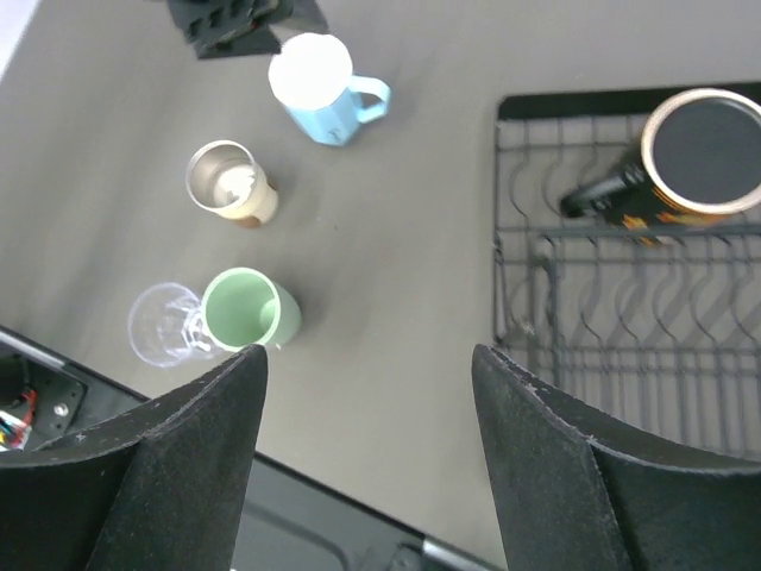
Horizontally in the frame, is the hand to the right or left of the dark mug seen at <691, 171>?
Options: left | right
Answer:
left
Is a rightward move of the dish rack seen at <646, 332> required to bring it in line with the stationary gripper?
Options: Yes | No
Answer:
No
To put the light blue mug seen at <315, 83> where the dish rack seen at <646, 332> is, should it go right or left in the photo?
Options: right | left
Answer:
right
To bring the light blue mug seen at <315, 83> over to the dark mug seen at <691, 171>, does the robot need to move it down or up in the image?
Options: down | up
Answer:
down
